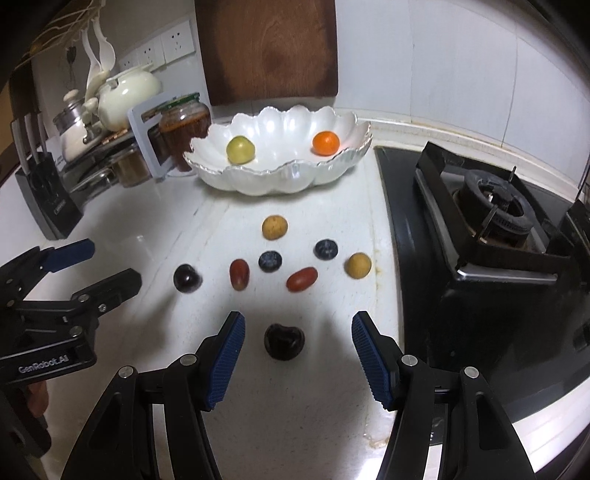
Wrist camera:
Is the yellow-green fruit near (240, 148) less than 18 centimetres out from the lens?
no
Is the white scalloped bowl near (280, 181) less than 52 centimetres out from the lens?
yes
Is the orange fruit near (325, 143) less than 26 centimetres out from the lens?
no
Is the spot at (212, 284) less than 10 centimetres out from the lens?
no
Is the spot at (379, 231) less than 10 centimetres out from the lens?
no
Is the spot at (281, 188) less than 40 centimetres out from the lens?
yes
